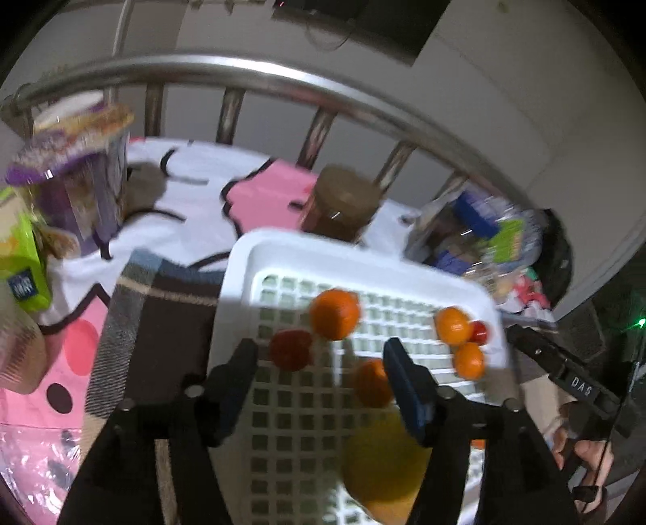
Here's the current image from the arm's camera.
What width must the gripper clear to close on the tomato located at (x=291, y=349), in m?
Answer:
0.027 m
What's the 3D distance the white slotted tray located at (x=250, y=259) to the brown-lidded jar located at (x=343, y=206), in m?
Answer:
0.099 m
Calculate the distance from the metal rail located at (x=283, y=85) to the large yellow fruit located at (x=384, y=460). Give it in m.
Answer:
0.399 m
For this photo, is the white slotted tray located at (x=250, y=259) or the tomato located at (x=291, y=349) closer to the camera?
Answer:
the tomato
